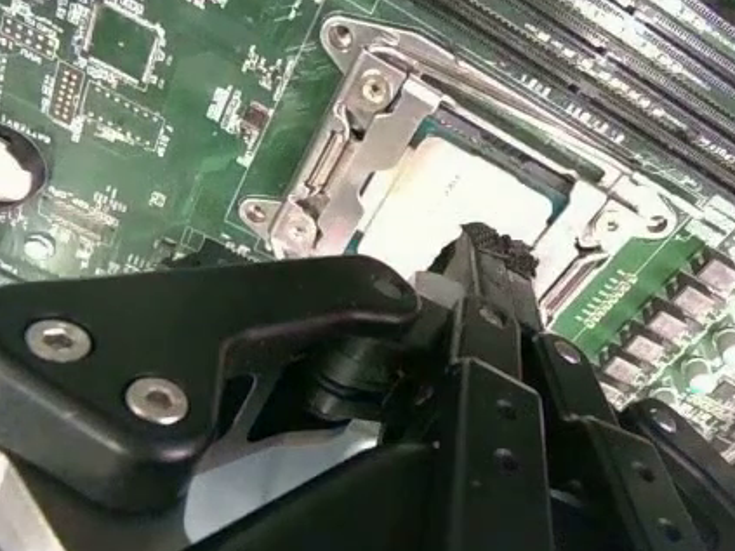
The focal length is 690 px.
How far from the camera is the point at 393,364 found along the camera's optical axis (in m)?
0.110

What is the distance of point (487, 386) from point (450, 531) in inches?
1.13

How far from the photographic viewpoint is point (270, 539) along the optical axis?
0.066m

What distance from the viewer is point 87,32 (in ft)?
0.573

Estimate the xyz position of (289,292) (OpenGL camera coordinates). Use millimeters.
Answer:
(-11, -3, -98)

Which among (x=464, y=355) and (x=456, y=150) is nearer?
(x=464, y=355)

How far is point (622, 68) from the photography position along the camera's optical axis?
0.512 ft

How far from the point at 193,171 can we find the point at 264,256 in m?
0.031

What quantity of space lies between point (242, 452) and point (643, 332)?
0.137 meters

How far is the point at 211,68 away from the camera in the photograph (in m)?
0.175

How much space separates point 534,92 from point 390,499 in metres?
0.117

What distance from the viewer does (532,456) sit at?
0.270 feet

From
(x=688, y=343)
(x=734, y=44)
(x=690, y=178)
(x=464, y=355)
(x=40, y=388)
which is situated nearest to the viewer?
(x=40, y=388)

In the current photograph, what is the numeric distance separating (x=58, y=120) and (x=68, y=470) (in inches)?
5.66

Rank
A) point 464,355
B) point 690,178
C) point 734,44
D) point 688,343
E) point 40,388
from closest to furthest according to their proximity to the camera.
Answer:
point 40,388 < point 464,355 < point 734,44 < point 690,178 < point 688,343

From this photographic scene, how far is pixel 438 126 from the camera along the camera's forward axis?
0.168 metres

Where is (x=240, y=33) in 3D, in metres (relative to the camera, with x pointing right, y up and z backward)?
(-0.029, 0.057, -0.169)

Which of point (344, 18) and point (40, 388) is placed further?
point (344, 18)

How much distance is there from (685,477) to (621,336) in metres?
0.103

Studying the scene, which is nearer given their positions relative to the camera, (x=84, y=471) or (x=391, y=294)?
(x=84, y=471)

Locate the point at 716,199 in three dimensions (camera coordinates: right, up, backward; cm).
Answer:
(9.1, 2.0, -17.2)

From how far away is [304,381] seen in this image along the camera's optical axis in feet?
0.352

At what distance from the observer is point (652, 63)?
0.154 metres
